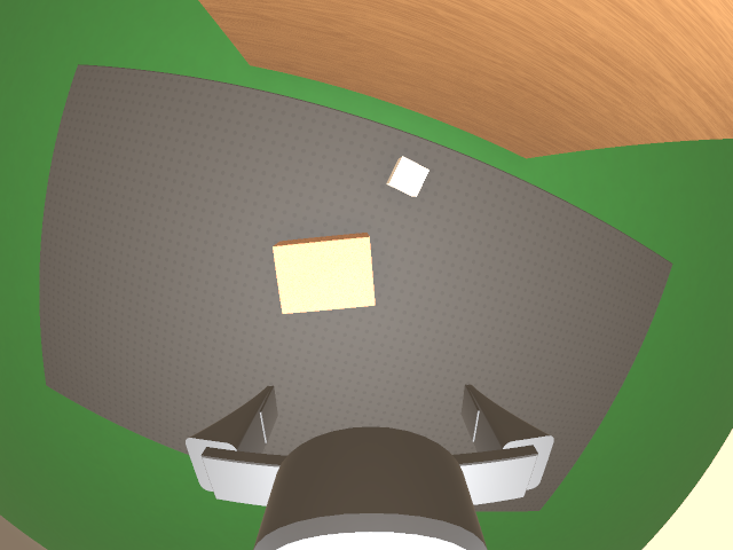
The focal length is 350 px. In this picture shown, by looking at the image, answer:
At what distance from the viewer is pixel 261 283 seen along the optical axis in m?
0.492

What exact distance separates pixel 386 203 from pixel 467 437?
17.21 inches

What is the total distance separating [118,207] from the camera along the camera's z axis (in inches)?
17.74

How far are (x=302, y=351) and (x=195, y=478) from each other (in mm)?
1786

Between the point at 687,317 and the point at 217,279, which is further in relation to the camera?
the point at 687,317

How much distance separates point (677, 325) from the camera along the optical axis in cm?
160.6

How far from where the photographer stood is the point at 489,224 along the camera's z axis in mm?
491

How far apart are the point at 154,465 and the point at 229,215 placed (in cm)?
198.5

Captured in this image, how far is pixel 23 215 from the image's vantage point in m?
1.235

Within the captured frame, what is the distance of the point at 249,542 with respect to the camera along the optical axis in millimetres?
1792

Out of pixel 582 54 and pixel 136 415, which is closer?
pixel 582 54

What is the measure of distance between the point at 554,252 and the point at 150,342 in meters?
0.678

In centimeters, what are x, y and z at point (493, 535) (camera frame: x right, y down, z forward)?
(89.8, 184.8, 190.0)

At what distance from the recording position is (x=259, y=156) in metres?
0.451

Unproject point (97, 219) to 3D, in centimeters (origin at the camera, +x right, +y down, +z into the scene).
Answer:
(-43.8, -9.1, 45.1)

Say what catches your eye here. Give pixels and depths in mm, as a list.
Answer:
- block [408,177]: 432 mm
- box [324,273]: 440 mm

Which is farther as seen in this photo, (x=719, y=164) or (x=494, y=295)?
(x=719, y=164)

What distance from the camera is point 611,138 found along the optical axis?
746mm
